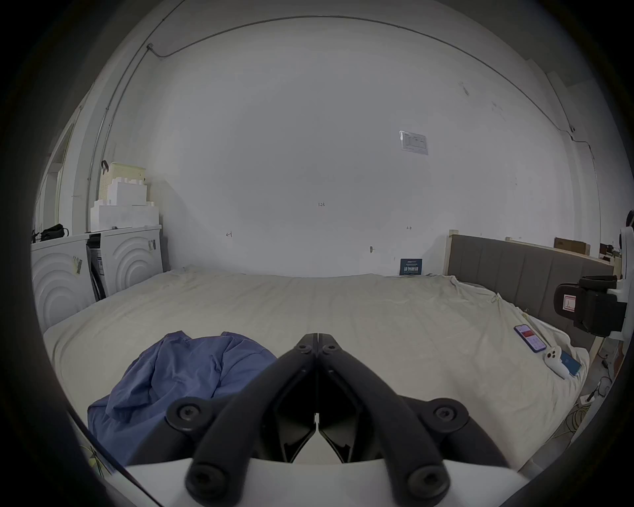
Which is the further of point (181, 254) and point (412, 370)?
point (181, 254)

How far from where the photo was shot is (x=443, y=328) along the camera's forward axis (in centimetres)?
51.0

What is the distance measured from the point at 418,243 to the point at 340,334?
3.175 ft

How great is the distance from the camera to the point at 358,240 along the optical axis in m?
1.202

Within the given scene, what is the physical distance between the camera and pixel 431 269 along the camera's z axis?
1.216 metres

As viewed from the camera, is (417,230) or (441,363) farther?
(417,230)

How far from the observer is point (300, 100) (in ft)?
3.424

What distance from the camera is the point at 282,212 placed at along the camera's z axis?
1186 millimetres

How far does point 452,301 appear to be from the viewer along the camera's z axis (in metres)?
0.691

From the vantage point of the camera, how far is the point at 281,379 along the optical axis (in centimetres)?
6.4

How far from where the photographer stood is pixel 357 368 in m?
0.071

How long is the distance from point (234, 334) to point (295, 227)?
33.00 inches

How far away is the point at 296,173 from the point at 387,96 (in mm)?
950

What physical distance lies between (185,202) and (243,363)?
1364mm

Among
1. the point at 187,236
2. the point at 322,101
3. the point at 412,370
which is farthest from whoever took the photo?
the point at 187,236

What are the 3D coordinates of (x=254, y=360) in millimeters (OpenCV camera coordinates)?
(-146, 246, 371)

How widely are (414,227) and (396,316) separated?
0.785m

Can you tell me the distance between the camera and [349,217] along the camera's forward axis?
1180mm

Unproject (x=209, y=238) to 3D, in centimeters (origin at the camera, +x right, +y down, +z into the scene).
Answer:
(-79.5, -11.7, 122.5)

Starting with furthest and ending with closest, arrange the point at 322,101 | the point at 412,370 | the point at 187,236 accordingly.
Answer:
the point at 187,236
the point at 322,101
the point at 412,370

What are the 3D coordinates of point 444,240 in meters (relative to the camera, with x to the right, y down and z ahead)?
(0.942, -0.103, 1.179)

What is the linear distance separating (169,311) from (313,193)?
40.09 inches

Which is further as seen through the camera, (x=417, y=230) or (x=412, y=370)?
(x=417, y=230)
